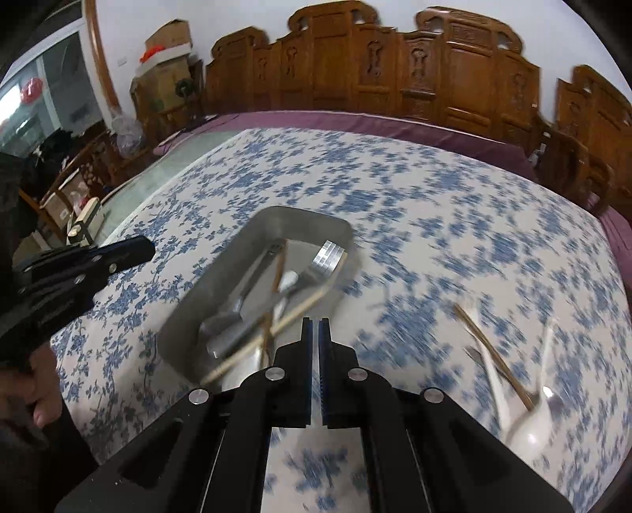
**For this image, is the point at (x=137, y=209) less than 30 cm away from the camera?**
Nope.

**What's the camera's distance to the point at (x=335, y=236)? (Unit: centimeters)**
26.5 cm.

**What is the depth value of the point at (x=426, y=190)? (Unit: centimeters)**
35.9 cm.

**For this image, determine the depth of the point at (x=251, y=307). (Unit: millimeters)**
256 mm.

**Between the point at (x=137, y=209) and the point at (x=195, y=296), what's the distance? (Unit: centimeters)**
42.3 cm.

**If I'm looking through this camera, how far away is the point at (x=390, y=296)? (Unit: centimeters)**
24.6 cm.

